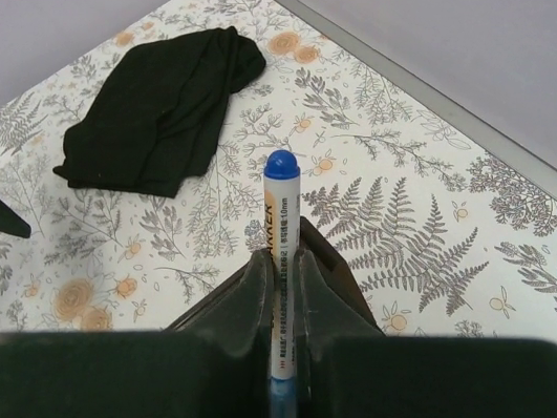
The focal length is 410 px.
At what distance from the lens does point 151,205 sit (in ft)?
1.352

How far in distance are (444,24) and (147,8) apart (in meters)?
0.490

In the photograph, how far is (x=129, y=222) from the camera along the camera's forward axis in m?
0.409

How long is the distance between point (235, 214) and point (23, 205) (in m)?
0.265

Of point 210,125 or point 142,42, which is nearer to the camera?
point 210,125

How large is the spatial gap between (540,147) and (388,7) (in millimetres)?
196

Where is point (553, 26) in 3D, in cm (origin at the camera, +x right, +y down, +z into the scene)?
(18.2, -12.0, 26.4)

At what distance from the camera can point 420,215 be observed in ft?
1.065

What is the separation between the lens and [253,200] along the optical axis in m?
0.379

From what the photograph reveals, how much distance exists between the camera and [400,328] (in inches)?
11.24

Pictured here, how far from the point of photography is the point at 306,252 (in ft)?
0.459

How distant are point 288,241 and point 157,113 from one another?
13.98 inches

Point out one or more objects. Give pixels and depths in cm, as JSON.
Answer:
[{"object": "marker", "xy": [280, 208], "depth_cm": 13.2}]

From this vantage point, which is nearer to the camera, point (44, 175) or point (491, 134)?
point (491, 134)

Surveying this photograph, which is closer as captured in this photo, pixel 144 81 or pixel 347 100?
pixel 347 100

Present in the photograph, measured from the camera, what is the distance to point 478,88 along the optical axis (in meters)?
0.356

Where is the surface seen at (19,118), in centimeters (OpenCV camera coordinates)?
(-35.4, -12.4, 56.7)

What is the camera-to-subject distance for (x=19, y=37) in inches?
23.25
